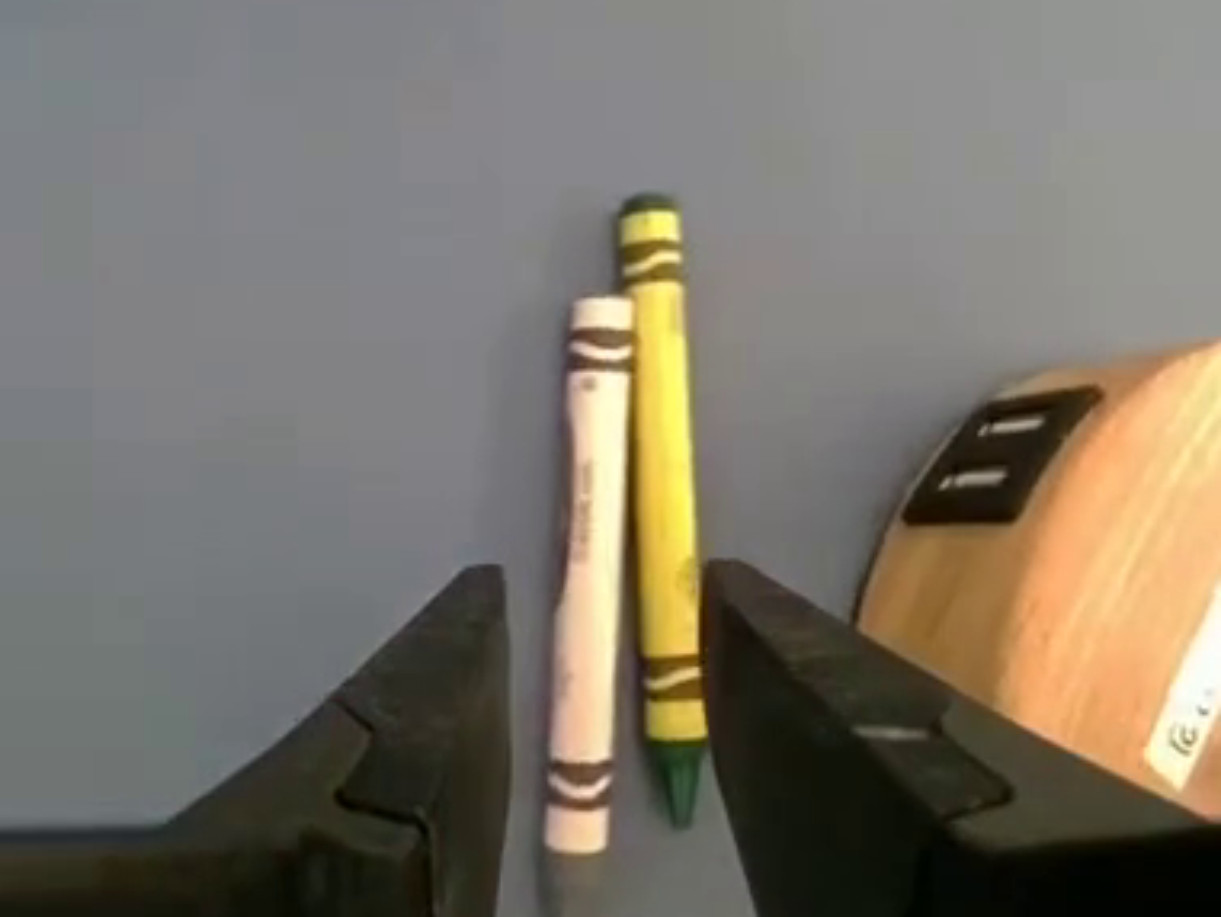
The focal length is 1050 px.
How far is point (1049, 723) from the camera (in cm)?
13.9
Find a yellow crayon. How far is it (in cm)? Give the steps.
Pixel: (648, 222)
Opposite edges: (648, 196), (679, 824)
Apparent size = sqrt((679 - 648)^2 + (824 - 196)^2) = 629 px
Physical size ≈ 9.1 cm
Distance = focal length * physical size / apparent size = 1050 * 9.1 / 629 = 15.2 cm
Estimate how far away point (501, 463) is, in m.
0.148
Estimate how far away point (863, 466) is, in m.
0.171
